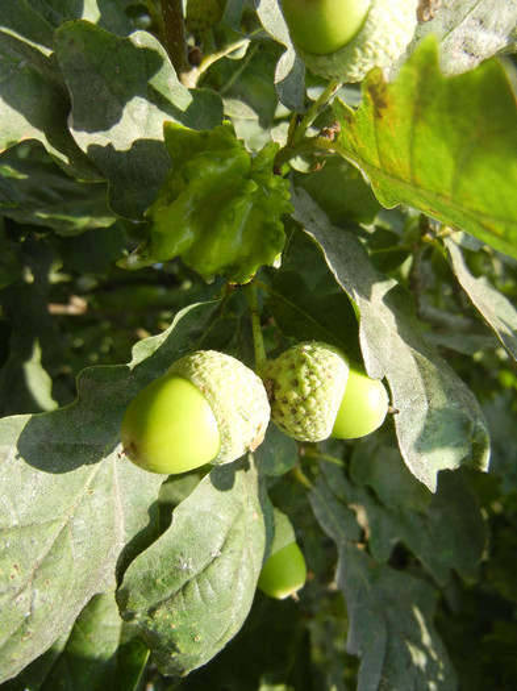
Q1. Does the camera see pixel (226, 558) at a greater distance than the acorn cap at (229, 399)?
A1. yes

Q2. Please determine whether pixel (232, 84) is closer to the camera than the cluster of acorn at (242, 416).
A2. no

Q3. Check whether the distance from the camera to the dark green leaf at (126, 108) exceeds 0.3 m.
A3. no

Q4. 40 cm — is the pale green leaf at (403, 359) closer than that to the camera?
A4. yes

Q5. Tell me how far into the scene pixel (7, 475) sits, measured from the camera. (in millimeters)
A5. 173 mm

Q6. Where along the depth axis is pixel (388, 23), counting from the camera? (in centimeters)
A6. 15.8 cm

